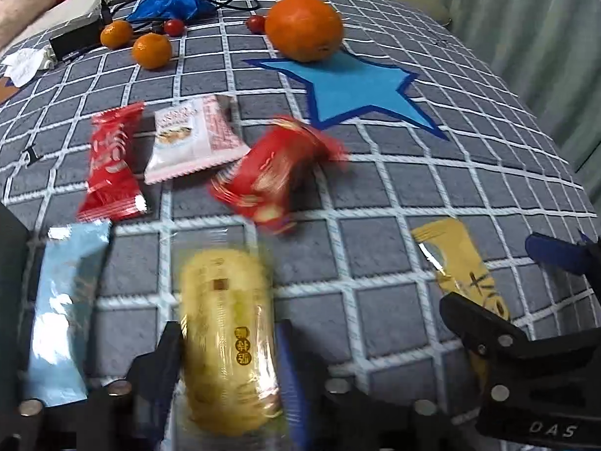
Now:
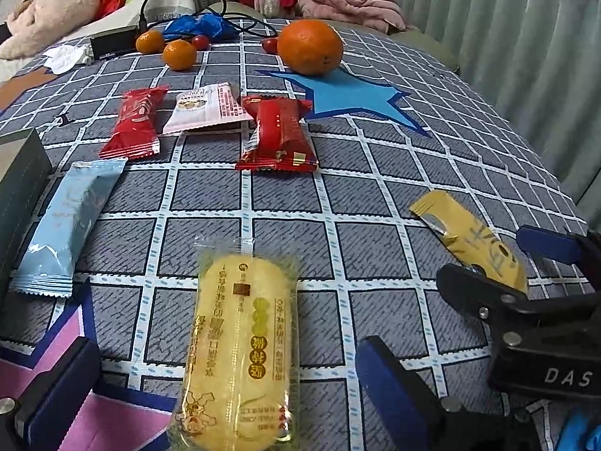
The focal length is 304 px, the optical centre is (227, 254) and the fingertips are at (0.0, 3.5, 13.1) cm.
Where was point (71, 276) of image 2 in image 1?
[84, 386]
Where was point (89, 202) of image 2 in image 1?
[80, 291]
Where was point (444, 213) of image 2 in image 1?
[451, 246]
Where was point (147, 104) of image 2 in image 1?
[121, 140]
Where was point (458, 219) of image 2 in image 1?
[464, 257]
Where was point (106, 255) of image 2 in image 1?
[114, 357]
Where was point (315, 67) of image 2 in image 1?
[313, 54]
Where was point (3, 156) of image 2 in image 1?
out of view
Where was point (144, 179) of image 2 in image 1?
[134, 248]
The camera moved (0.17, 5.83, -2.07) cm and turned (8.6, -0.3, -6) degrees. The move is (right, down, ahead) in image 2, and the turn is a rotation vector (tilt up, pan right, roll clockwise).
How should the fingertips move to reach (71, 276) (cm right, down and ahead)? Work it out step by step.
Same point in image 1: (84, 386)
Lens distortion: too large to triangulate
Estimated depth: about 12.1 cm
Right of the camera: about -6.8 cm
Down from the camera: about 1.0 cm
From the fingertips = (right, down, depth) - fingertips = (-6.8, 1.0, 12.1) - (0.0, 3.5, 13.1) = (-6.8, -2.5, -1.0) cm
Is that point where the fingertips would close? no
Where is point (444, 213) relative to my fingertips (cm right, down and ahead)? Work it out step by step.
Same point in image 1: (451, 246)
Lens distortion: too large to triangulate
Estimated depth: about 14.4 cm
Right of the camera: about 12.8 cm
Down from the camera: about -2.4 cm
From the fingertips = (right, down, depth) - fingertips = (12.8, -2.4, 14.4) - (0.0, 3.5, 13.1) = (12.8, -5.9, 1.3) cm
Is that point where the fingertips would close? no
